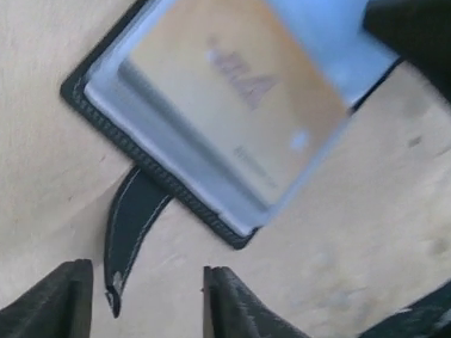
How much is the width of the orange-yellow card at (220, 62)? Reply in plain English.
A grasp on the orange-yellow card at (220, 62) requires a jaw opening of about 55 millimetres.
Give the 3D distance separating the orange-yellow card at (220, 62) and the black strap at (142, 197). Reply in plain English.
The orange-yellow card at (220, 62) and the black strap at (142, 197) are 60 millimetres apart.
